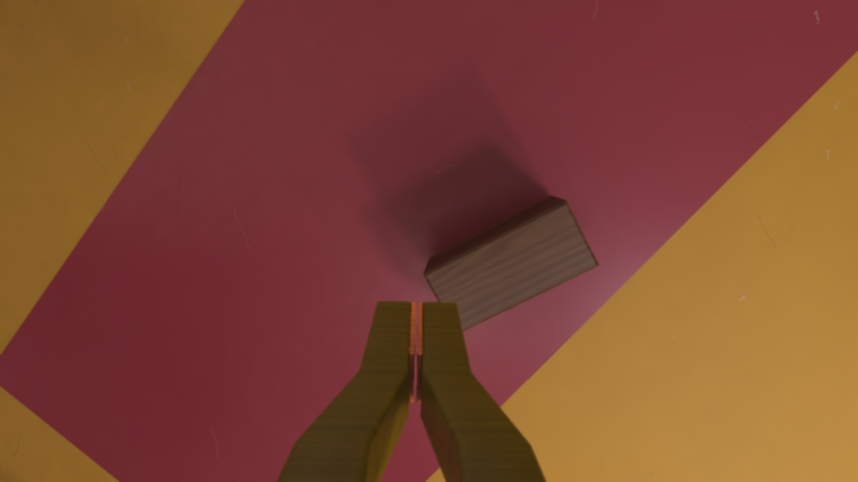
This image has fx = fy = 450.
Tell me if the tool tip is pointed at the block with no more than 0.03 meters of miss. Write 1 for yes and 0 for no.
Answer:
0
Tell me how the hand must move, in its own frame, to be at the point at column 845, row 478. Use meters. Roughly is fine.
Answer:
0.25 meters right, 0.17 meters down and 0.05 meters forward.
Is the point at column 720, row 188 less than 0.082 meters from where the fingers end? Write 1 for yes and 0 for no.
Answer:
0
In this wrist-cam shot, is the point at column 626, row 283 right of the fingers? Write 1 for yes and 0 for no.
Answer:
1
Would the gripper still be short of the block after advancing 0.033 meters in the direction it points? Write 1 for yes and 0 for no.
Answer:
1
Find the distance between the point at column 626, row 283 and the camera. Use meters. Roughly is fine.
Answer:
0.26 meters.
